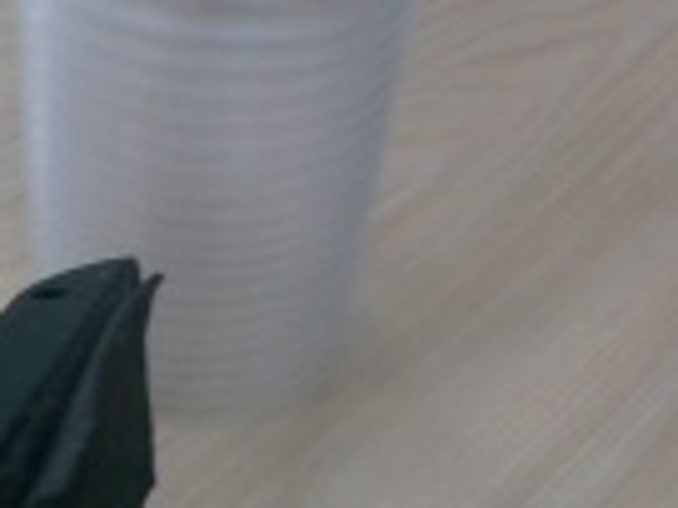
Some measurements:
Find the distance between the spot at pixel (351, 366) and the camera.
24.4 cm

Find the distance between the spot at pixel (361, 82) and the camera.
18.9 cm

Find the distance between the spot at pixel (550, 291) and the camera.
27.2 cm

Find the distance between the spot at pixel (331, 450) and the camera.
22.6 cm

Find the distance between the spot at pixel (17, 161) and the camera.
28.1 cm

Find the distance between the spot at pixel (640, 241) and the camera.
29.2 cm

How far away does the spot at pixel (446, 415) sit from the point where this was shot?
23.7 cm

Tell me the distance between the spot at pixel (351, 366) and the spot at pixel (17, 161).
10.6 cm

